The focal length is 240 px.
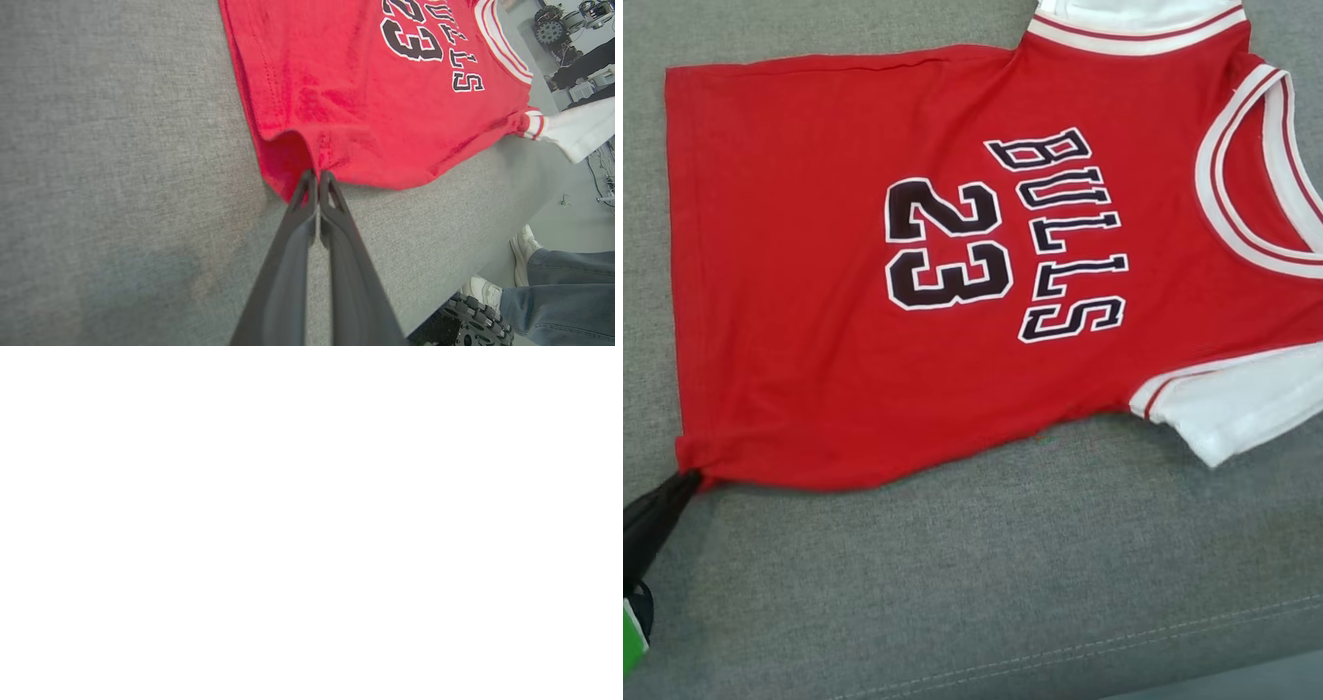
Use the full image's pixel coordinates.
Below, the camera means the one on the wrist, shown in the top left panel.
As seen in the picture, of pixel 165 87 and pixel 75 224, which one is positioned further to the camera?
pixel 165 87

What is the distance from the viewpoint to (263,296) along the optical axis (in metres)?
0.06

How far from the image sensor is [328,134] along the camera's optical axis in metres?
0.14

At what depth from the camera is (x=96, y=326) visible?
3.27 inches

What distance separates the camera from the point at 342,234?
0.07m

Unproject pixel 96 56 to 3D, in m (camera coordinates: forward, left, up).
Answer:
(0.100, 0.093, 0.048)

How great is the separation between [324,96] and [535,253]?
3.443 feet

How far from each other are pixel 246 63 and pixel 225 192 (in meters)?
0.07

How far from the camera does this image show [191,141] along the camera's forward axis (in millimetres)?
111

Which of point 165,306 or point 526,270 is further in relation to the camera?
point 526,270

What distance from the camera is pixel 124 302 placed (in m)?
0.09

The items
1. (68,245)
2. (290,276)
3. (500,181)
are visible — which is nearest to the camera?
(290,276)

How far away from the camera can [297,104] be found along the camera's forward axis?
0.14 m

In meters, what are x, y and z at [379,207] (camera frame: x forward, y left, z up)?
(0.158, -0.049, -0.028)

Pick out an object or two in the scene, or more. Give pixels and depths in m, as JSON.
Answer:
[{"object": "point", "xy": [314, 176], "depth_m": 0.102}]

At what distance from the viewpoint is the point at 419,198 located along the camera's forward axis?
0.582ft

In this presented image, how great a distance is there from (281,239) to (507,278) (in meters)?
1.03

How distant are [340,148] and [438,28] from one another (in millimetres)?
216
